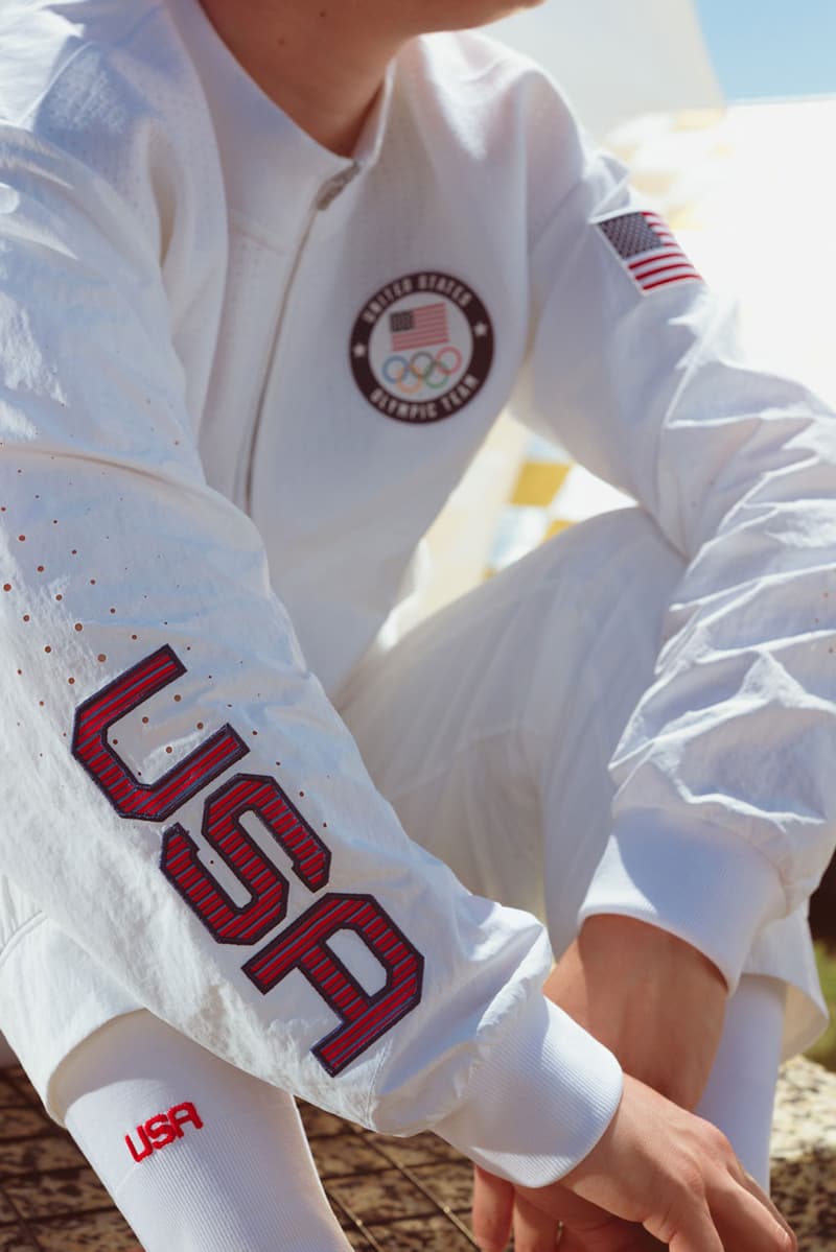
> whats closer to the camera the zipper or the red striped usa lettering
the red striped usa lettering
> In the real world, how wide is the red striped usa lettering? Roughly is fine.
0.21 m
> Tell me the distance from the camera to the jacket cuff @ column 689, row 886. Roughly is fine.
1.14 m
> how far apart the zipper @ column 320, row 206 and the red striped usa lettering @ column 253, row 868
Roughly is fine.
0.51 m
